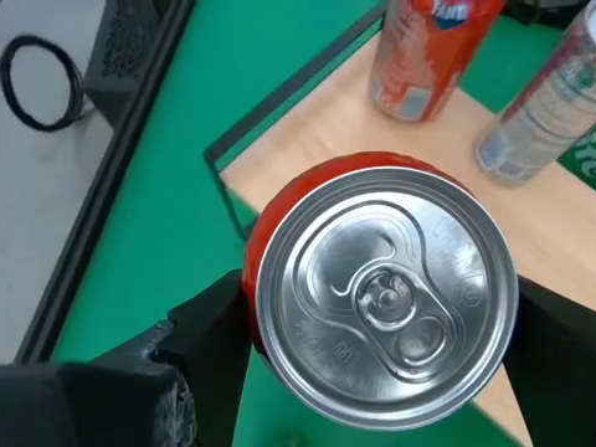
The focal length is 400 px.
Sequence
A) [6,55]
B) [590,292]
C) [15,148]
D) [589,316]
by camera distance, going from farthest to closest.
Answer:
[15,148], [6,55], [590,292], [589,316]

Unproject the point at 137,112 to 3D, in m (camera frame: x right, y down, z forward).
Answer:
(-0.181, -0.126, 0.475)

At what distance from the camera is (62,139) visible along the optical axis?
1.410 m

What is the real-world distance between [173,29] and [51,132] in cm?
103.8

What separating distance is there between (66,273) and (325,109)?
0.296 meters

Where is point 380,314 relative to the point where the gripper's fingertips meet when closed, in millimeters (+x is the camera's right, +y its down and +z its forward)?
(-3, -1, -23)

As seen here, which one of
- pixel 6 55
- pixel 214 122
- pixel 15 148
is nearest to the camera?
pixel 214 122

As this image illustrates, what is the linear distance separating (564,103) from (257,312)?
0.223 m

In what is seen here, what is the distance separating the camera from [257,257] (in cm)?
8.9

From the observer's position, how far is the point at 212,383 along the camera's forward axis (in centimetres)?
7.9

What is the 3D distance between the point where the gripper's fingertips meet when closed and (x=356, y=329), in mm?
25

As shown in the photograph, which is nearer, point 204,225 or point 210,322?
point 210,322

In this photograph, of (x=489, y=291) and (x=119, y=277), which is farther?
(x=119, y=277)

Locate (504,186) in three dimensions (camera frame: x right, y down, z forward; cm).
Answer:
(16.3, -2.9, 30.3)

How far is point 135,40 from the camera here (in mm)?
858

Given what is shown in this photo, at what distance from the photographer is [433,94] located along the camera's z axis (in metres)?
0.282

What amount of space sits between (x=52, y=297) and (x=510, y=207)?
41.8 cm

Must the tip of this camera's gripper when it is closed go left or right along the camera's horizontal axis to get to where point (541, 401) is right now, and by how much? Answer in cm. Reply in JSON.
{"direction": "right", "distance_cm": 3.0}

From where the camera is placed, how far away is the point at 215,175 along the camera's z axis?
0.293m

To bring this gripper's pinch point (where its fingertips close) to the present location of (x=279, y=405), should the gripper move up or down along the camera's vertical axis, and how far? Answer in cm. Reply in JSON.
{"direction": "down", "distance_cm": 15.3}

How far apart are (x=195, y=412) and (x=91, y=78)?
0.909 m

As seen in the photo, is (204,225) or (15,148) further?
(15,148)

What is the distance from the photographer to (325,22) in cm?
53.9

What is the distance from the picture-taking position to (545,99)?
0.225 meters

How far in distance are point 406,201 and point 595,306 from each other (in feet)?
0.897

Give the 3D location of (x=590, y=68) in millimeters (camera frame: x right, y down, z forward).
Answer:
(151, -80, 193)

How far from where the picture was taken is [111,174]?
446 millimetres
